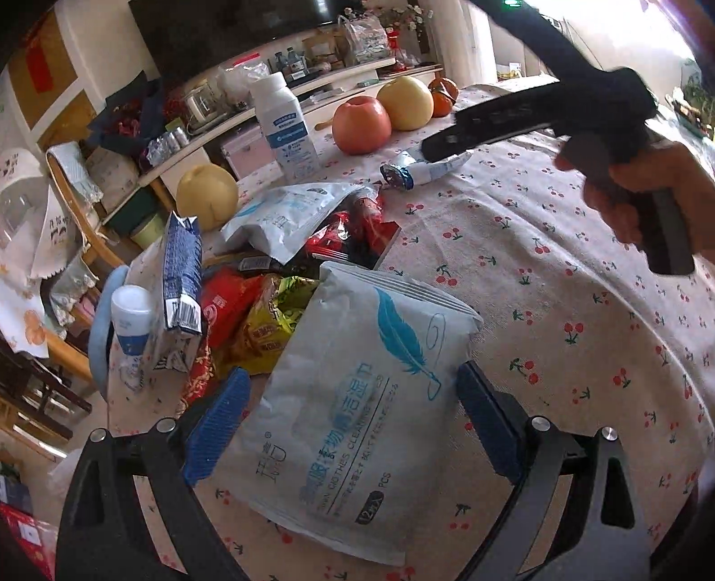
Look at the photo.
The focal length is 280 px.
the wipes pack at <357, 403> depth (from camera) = 0.110 m
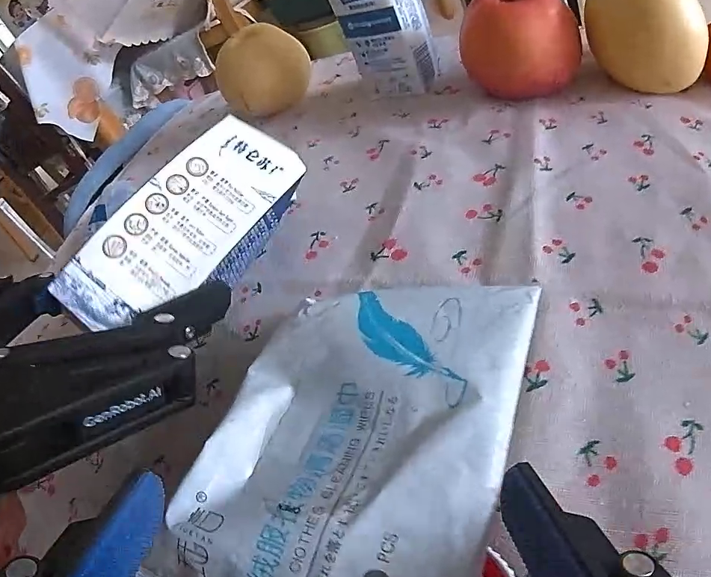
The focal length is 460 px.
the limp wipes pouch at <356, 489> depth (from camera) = 0.106 m
